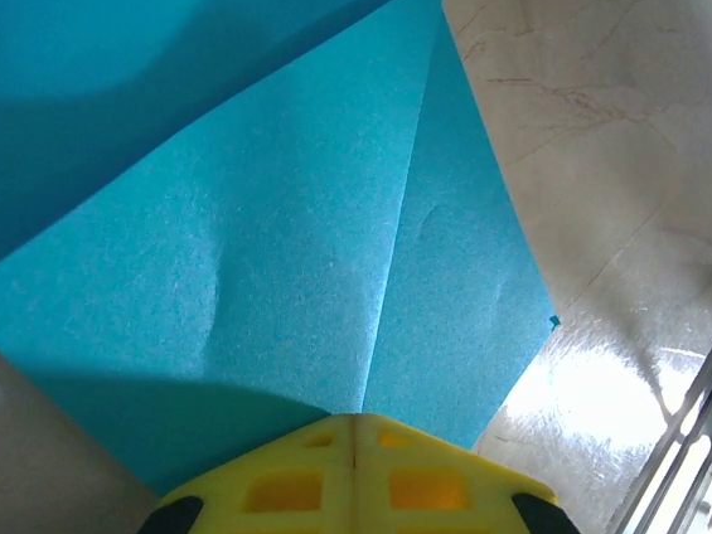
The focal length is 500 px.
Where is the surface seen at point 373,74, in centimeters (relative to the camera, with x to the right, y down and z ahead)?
(0.3, -3.4, 8.8)

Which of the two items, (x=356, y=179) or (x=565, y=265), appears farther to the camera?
(x=565, y=265)

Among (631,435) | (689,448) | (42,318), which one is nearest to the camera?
(42,318)

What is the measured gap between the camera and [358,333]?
0.09m

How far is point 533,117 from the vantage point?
12.2 cm

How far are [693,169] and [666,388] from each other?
8.8 cm

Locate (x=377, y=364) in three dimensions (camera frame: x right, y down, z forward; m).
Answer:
(0.004, 0.019, 0.096)

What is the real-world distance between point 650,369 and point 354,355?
0.489 ft

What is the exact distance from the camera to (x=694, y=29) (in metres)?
0.18

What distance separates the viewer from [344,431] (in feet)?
0.27

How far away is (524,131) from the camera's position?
12.1 cm

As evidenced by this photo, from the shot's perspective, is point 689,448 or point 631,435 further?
point 689,448

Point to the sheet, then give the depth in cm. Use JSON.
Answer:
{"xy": [269, 242], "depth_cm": 7.7}

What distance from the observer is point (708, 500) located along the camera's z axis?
249 millimetres

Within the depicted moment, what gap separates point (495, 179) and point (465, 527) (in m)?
0.08

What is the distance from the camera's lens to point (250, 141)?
0.07 m

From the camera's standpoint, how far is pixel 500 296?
122mm

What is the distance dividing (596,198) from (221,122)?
119 mm
